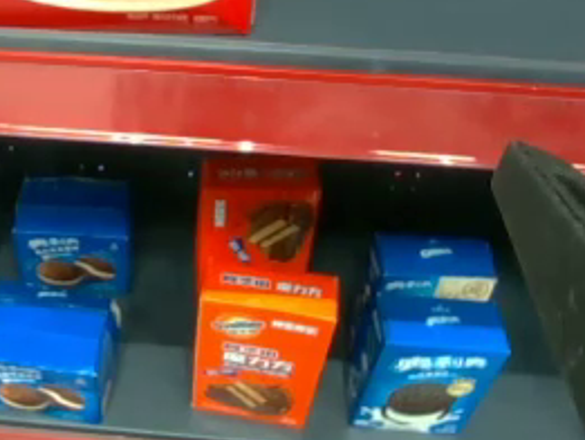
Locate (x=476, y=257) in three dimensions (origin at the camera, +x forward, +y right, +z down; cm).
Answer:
(64.2, 14.3, 2.9)

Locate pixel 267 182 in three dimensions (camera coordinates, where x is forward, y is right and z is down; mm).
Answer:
(615, -23, -31)

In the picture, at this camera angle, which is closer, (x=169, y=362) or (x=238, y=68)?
(x=238, y=68)

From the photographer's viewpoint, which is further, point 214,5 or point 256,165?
point 256,165

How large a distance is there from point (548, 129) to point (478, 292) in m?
0.303

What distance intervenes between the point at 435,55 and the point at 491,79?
2.6 cm

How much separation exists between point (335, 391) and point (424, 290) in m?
0.132

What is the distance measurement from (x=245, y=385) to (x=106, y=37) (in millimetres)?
374

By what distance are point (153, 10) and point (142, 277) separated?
0.444 meters

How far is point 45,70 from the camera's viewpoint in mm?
314

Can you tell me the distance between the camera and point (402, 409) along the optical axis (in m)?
0.652

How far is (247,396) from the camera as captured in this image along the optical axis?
2.076ft

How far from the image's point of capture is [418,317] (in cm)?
60.1

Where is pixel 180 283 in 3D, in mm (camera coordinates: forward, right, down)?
(730, -114, 63)

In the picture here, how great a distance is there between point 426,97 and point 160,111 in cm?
11.6

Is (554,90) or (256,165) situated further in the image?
(256,165)

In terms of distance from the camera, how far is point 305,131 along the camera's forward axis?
0.339m

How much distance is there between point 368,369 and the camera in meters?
0.617

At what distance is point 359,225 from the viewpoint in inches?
30.74

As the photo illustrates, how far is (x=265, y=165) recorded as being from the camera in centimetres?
62.7

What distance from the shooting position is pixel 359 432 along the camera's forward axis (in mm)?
667
